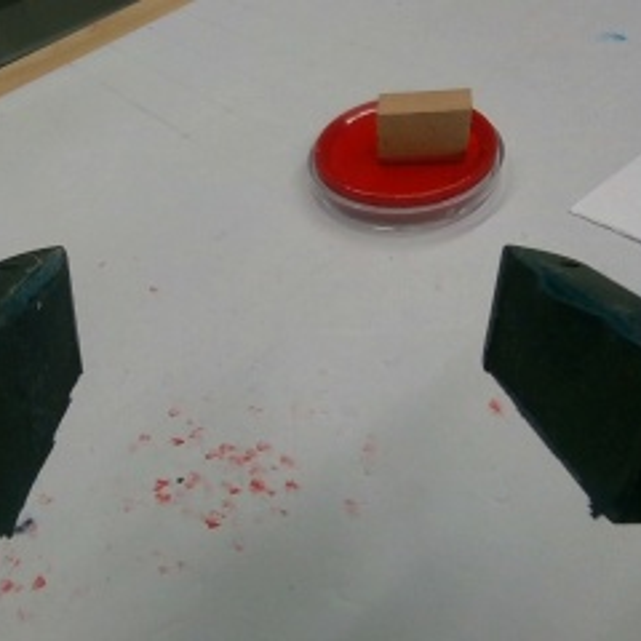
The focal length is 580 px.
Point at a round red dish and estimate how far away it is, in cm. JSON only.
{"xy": [417, 193], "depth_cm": 22.5}
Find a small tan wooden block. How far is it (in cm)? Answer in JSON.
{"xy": [420, 116], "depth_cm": 22.3}
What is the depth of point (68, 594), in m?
0.165
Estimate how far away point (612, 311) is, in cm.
8.1
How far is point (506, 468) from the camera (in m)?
0.166
